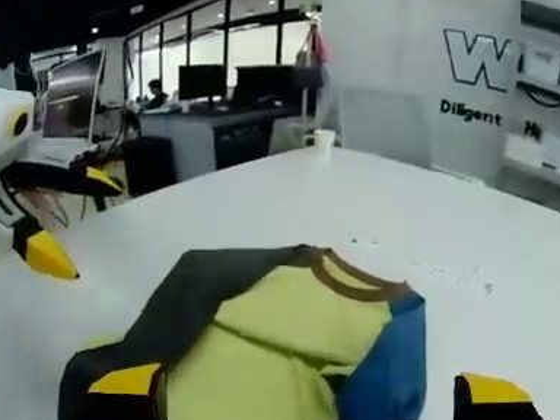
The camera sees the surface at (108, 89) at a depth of seventeen feet.
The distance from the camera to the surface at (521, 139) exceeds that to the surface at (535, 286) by four feet.
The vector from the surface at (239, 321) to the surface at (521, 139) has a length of seven feet.
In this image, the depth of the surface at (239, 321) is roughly one foot.
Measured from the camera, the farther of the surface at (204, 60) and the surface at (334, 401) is the surface at (204, 60).
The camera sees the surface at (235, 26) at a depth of thirteen feet.
